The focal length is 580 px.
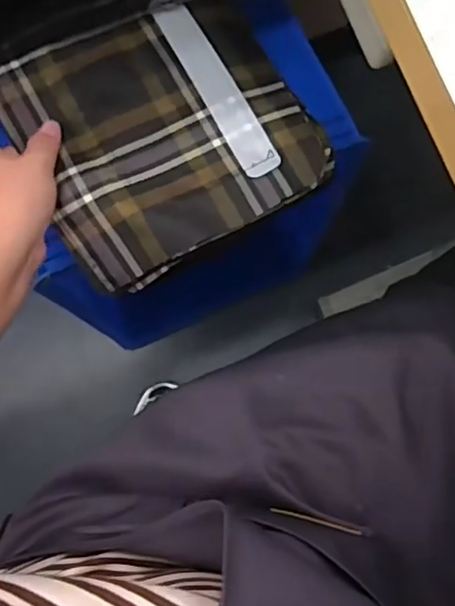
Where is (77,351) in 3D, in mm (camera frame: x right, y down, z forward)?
(-271, 88, 1060)

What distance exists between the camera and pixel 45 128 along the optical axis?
1.549ft

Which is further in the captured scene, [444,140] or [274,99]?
[274,99]

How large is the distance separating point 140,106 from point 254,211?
0.131m

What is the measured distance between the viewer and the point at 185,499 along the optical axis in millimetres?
435

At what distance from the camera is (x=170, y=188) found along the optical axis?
1.513ft

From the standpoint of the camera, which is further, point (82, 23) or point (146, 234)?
point (82, 23)

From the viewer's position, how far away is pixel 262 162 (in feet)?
1.532

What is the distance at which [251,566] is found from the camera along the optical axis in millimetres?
239

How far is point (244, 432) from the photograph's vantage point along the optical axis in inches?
17.49

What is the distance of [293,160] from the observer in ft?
1.537

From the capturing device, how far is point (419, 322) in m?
0.509

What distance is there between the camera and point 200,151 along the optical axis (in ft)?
1.564

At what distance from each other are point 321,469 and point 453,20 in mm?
329

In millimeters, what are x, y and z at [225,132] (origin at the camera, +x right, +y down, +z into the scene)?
(-1, -141, 474)

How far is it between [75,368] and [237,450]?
27.21 inches

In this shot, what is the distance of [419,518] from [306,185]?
0.298 meters

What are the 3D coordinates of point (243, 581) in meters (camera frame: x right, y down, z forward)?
(0.007, 0.112, 0.231)

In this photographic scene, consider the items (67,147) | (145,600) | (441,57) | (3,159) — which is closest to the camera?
(145,600)

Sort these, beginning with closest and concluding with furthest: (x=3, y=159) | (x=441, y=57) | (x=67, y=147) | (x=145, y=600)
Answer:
(x=145, y=600) → (x=441, y=57) → (x=3, y=159) → (x=67, y=147)

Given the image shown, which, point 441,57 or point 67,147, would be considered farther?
point 67,147

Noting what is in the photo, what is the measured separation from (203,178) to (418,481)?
1.025ft

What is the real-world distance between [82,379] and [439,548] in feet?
2.462
